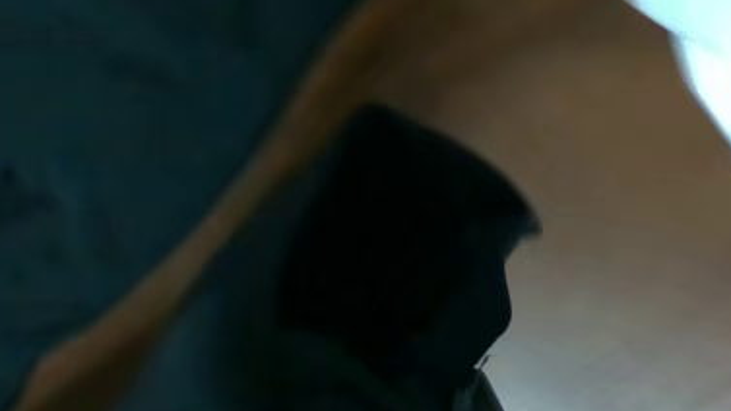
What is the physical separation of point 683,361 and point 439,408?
0.16 meters

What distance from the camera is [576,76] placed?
205mm

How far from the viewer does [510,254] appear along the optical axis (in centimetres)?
21.7

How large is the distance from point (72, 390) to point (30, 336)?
0.094ft

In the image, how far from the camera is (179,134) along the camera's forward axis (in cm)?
25.0

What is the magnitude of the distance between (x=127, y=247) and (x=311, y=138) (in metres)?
0.09

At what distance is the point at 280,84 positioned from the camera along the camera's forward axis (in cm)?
23.6

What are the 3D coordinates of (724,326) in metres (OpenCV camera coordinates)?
(0.121, 0.041, 0.198)

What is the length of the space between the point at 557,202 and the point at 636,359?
0.200 ft

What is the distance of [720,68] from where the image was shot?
0.607 ft

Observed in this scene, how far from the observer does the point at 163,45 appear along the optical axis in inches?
9.77

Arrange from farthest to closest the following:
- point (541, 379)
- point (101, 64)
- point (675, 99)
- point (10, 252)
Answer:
point (10, 252)
point (101, 64)
point (541, 379)
point (675, 99)

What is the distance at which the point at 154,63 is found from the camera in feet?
0.82

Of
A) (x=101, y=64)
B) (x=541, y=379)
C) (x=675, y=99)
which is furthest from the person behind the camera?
(x=101, y=64)

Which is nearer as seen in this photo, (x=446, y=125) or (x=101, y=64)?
(x=446, y=125)

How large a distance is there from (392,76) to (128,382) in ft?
0.53

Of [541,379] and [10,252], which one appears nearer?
[541,379]

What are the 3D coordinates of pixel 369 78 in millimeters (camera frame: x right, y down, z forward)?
(2, -46, 226)

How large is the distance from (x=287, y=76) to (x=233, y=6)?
0.03m

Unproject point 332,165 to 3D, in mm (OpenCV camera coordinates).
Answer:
(-11, -14, 228)

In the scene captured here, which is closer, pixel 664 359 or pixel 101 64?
pixel 664 359

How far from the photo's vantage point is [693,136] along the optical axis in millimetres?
196

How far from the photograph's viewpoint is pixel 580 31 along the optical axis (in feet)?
0.67
